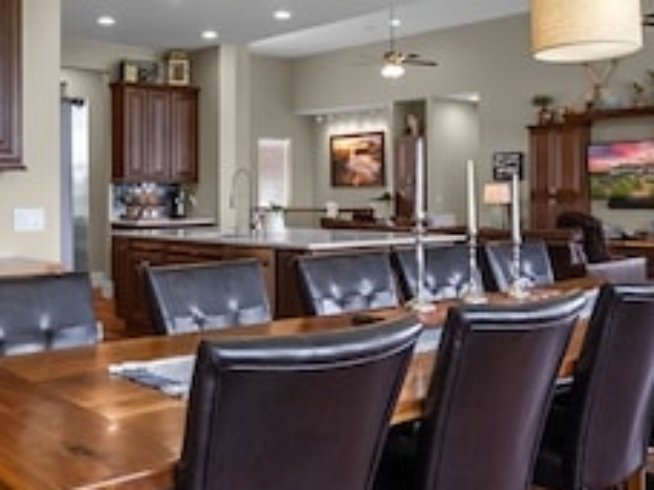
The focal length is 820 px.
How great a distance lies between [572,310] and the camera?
1.90m

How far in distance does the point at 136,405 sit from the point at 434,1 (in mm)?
6970

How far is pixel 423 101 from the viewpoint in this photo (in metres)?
10.3

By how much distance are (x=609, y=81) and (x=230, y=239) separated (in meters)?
4.40

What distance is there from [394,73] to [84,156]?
11.7 ft

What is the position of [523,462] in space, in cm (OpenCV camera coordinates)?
(49, 54, 208)

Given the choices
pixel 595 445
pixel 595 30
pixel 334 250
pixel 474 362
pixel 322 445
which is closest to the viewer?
pixel 322 445

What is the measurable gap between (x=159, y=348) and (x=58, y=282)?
48cm

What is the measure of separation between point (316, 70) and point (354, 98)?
0.93 m

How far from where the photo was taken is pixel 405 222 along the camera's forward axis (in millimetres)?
9688

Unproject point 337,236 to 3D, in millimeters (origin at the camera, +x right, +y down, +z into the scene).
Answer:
(77, -80, 6293)

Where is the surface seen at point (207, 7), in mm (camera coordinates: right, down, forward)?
(-1070, -2154, 7295)

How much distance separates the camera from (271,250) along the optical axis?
17.8ft

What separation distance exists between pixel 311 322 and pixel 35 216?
2.12 m

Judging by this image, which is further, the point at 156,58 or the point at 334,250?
the point at 156,58

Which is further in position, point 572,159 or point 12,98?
point 572,159

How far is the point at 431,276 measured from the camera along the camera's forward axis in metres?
3.65

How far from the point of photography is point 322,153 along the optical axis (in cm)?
1191

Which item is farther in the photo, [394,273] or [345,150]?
[345,150]

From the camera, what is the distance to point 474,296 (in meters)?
3.18

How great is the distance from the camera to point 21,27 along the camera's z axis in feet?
12.9

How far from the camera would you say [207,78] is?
30.8 ft

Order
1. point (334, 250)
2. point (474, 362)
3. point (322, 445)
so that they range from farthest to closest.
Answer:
point (334, 250) > point (474, 362) > point (322, 445)
